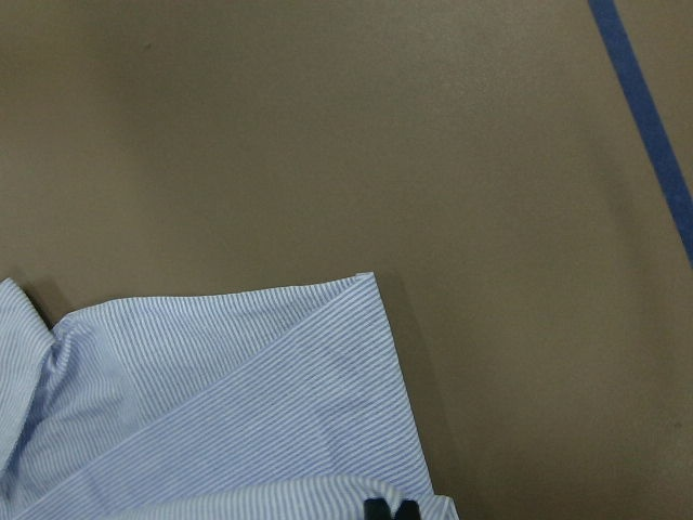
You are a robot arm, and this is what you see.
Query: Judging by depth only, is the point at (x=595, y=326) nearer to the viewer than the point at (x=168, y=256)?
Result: yes
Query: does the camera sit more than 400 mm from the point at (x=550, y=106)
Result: no
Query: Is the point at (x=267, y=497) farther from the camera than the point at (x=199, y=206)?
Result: no
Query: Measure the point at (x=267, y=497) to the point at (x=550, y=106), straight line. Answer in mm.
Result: 216 mm
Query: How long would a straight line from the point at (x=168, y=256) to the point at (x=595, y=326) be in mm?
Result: 218 mm
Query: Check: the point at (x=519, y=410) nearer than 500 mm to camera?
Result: yes
